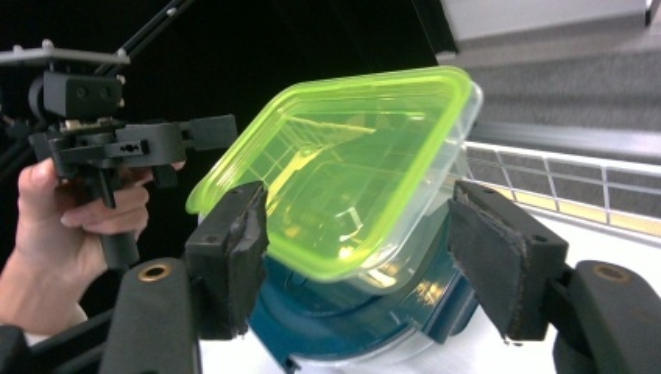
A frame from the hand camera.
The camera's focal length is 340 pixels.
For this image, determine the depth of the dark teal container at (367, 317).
15.7 cm.

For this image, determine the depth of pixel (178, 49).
106.4 cm.

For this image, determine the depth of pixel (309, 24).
132.4 cm.

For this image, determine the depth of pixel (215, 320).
7.3 cm.

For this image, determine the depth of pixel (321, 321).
16.9 cm.

